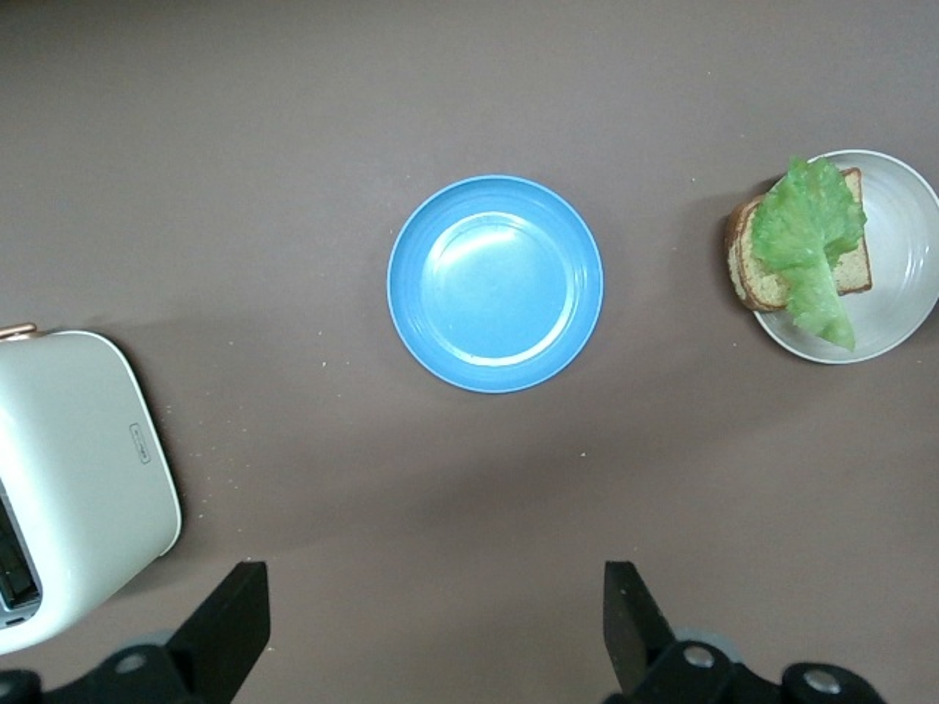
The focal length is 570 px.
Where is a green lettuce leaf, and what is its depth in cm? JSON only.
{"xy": [810, 220], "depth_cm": 48.1}
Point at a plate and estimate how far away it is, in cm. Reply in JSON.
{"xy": [493, 267], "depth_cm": 53.3}
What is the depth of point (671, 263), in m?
0.55
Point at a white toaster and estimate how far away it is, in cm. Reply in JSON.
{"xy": [90, 512], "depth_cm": 42.8}
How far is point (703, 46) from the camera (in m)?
0.52
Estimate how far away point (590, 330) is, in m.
0.53
